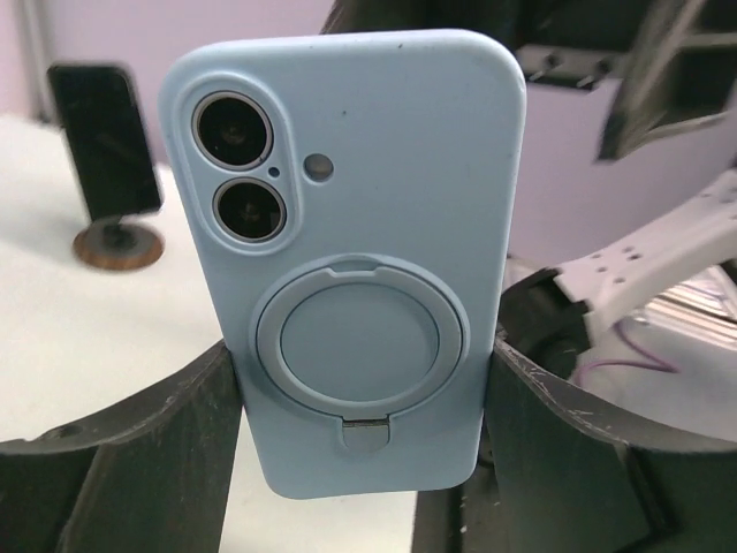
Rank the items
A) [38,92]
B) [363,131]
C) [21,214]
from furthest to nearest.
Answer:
[38,92], [21,214], [363,131]

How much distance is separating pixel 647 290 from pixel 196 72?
42.9cm

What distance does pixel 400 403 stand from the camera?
13.3 cm

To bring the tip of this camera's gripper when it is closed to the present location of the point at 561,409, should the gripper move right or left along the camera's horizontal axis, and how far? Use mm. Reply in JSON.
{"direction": "right", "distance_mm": 37}

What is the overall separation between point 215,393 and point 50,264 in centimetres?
48.0

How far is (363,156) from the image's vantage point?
0.319ft

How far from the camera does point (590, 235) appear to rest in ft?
2.379

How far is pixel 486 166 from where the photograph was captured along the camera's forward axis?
3.88 inches

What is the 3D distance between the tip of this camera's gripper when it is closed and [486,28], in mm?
135

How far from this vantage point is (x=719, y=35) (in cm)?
13.8

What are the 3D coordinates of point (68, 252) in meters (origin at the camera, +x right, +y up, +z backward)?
(-0.336, 0.030, -0.492)

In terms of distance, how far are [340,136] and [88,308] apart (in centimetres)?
44.9

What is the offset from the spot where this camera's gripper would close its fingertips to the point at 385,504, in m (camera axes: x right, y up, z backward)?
(0.012, -0.171, -0.229)

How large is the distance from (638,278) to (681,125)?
29.2 cm

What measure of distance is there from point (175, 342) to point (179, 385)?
14.90 inches

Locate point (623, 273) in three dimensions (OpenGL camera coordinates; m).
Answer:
(0.224, 0.006, -0.400)

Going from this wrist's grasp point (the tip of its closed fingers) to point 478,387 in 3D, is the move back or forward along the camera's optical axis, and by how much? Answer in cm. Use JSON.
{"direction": "back", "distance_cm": 1.8}

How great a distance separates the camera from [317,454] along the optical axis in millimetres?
143

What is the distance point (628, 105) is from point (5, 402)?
45.0 cm

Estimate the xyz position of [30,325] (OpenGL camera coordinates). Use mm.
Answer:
(-315, -42, -410)

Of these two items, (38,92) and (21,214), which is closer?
(21,214)

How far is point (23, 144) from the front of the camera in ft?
2.058

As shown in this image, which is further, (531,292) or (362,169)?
(531,292)

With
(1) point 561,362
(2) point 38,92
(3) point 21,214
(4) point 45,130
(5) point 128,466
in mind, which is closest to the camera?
(5) point 128,466

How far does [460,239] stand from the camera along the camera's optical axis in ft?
0.354

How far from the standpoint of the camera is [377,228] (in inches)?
4.16

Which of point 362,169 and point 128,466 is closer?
point 128,466
